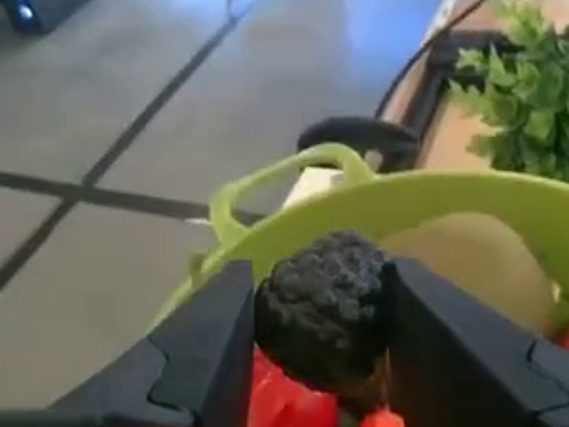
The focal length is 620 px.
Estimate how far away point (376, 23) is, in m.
2.427
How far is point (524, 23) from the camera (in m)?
0.329
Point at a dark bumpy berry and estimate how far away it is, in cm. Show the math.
Location: (319, 298)
Edges: (321, 240), (321, 389)
Size in pixels = 389 - 240 = 149 px
Real size ~ 2.5 cm
Depth = focal length * real size / size in pixels = 620 * 2.5 / 149 = 10.4 cm
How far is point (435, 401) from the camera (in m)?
0.081
